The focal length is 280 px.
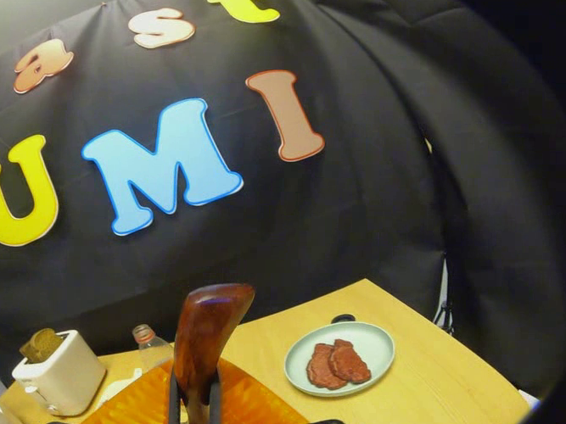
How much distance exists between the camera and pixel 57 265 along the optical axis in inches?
20.80

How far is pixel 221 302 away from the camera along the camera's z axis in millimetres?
89

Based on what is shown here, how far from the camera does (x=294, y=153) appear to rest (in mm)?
685

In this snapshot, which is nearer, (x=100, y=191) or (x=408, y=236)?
(x=100, y=191)

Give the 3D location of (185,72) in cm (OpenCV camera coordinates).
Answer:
(-21.6, -43.0, 60.4)

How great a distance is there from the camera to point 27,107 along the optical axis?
18.64 inches

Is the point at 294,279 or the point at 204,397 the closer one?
the point at 204,397

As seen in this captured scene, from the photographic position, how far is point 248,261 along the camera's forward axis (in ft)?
2.211

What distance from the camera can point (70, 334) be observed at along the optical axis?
427mm

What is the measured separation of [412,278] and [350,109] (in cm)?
57.6

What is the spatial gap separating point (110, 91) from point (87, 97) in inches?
2.71

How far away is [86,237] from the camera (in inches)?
21.87

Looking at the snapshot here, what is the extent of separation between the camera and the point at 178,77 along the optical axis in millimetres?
600

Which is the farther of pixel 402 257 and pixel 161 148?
pixel 402 257

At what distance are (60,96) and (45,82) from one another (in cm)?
10.2

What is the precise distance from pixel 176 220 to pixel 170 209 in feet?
0.105

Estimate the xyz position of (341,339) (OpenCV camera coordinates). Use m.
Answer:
(0.136, 0.273, 0.481)
